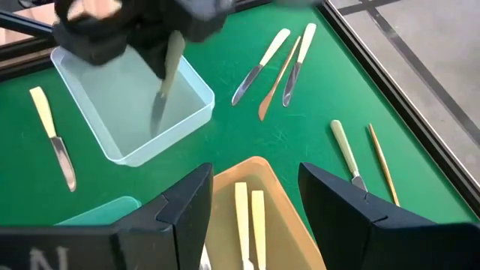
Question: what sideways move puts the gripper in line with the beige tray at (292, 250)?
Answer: Roughly 0.066 metres to the right for the beige tray.

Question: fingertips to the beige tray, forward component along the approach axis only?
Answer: 0.179 metres more.

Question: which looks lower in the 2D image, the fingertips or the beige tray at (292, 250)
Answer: In the 2D image, the beige tray at (292, 250) appears lower than the fingertips.

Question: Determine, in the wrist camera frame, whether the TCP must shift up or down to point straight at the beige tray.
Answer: Looks like down.

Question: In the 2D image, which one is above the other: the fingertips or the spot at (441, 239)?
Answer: In the 2D image, the fingertips are above the spot at (441, 239).

